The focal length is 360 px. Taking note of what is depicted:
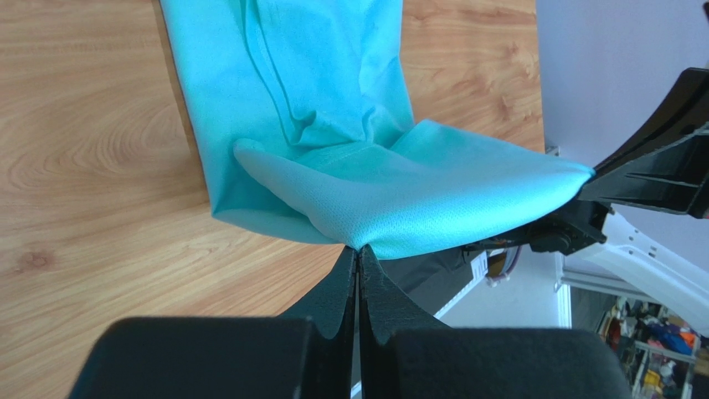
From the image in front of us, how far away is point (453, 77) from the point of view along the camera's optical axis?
1.573 feet

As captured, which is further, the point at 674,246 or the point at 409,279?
the point at 674,246

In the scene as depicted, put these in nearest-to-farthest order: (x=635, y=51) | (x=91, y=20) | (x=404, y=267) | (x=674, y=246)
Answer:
(x=91, y=20)
(x=404, y=267)
(x=635, y=51)
(x=674, y=246)

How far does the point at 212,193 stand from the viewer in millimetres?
264

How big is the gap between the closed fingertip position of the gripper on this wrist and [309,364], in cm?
11.5

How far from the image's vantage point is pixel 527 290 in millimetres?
685

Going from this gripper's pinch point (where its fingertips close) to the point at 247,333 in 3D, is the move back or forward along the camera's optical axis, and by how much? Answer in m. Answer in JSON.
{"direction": "back", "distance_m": 0.117}

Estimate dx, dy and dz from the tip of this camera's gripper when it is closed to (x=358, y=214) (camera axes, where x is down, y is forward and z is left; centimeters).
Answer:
(-1.4, 0.0, 0.0)

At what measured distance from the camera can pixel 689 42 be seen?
57.4 cm

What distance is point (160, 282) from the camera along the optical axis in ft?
0.833

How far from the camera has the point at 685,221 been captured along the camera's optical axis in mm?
642

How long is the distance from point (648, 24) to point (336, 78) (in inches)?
23.55

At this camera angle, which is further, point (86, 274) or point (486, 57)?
point (486, 57)

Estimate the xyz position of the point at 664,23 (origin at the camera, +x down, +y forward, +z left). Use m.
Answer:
(-0.293, 0.582, -0.498)

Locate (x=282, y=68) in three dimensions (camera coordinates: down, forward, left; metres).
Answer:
(-0.111, 0.295, 0.063)

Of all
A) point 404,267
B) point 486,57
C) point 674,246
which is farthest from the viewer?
point 674,246

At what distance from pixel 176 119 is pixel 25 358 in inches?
6.67

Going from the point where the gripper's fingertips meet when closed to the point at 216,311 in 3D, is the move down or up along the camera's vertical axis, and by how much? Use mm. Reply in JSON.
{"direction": "down", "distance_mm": 67}

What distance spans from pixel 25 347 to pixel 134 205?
9.9 centimetres

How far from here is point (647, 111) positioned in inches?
25.25

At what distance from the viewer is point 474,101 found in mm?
521

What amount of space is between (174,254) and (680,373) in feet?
18.490

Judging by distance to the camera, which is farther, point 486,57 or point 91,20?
point 486,57

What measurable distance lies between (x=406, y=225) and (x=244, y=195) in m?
0.163

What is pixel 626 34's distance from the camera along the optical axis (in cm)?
61.4

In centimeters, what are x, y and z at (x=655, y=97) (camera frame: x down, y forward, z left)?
(-18.6, 62.6, -52.2)

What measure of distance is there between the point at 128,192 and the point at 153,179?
0.017m
